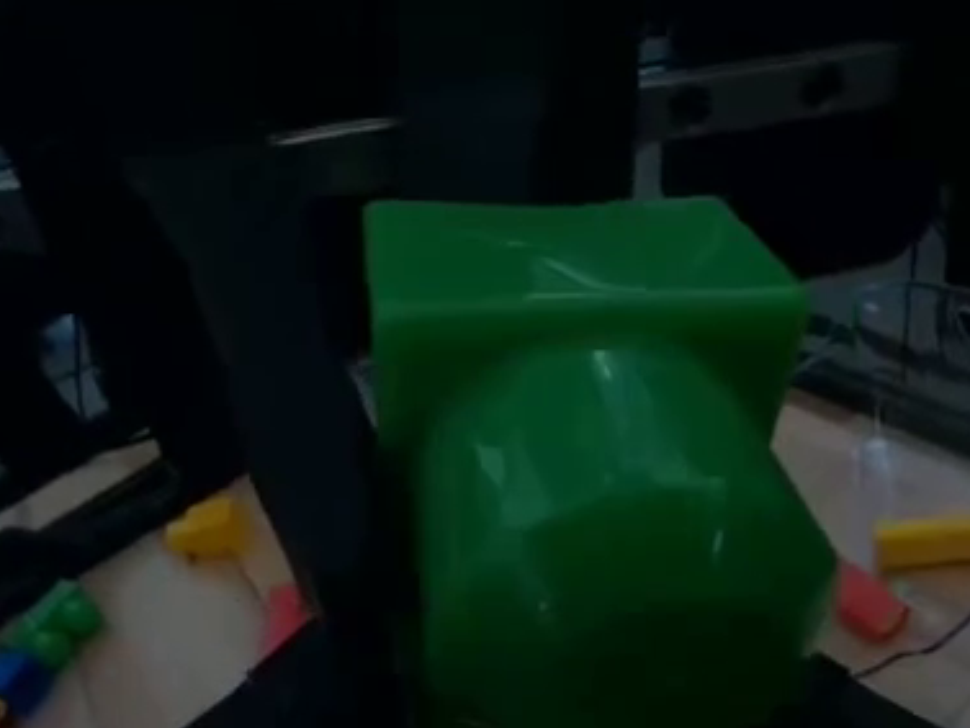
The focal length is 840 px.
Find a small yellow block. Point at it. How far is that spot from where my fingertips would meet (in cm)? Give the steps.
Where the fingertips would meet: pixel (527, 604), depth ≈ 10.9 cm
Small yellow block: pixel (209, 531), depth ≈ 65.0 cm
Ahead = object depth - fingertip depth = 65.0 - 10.9 = 54.1 cm
Right of the fingertips ≈ -19.5 cm
Down from the fingertips ≈ 3.5 cm
Distance = √(ahead² + right² + down²) = √(54.1² + (-19.5)² + 3.5²) = 57.6 cm
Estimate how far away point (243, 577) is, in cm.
62.9
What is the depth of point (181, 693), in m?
0.554
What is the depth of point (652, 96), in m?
0.117
